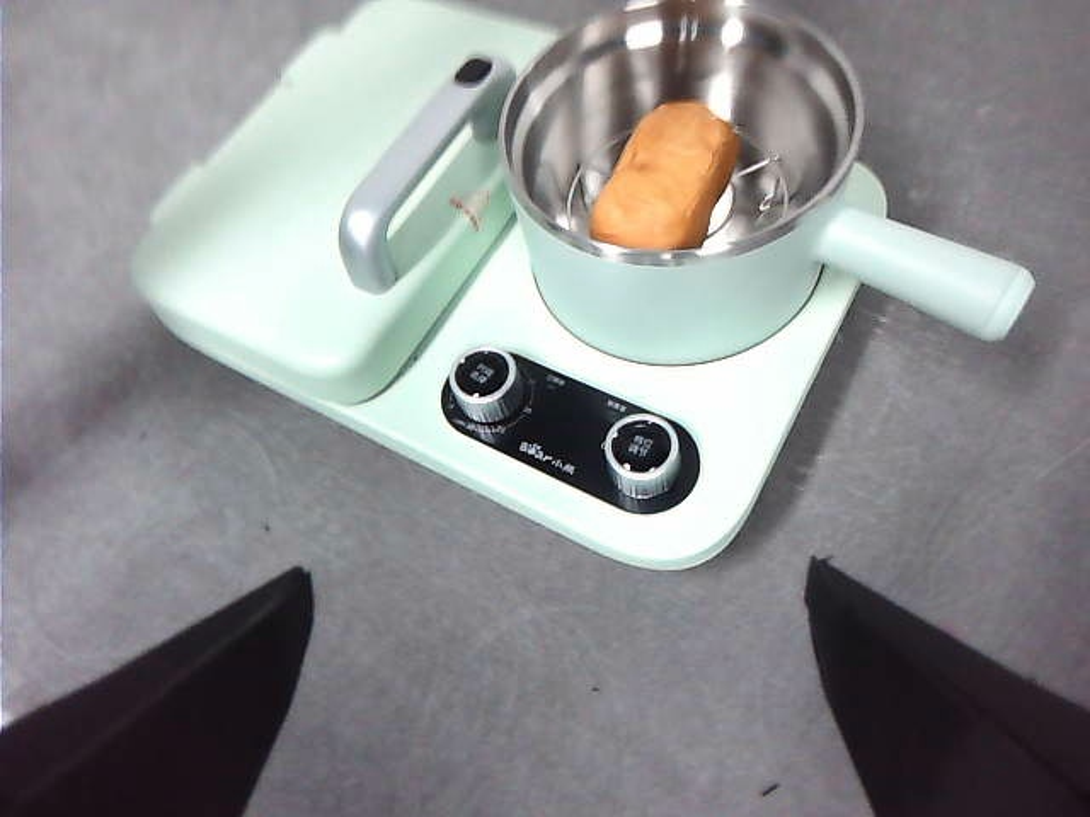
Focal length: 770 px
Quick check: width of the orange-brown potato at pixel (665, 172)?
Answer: The orange-brown potato at pixel (665, 172): about 4.6 centimetres.
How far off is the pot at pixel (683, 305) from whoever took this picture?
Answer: The pot at pixel (683, 305) sits about 33.6 centimetres away.
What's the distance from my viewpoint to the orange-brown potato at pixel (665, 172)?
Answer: I'd estimate 32.7 centimetres.
